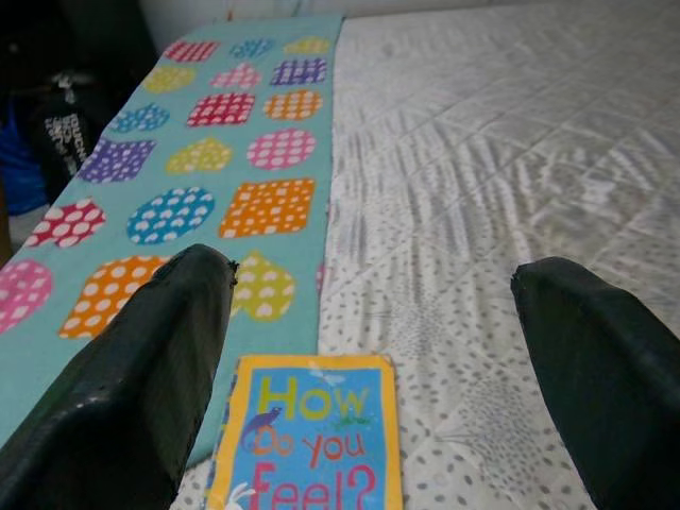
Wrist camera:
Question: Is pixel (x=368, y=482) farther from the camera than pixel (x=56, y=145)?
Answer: No

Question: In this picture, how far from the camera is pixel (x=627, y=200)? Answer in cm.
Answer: Pixel (x=627, y=200) sits about 58.8 cm away.

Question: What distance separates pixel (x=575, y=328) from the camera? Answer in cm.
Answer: Approximately 7.8 cm.

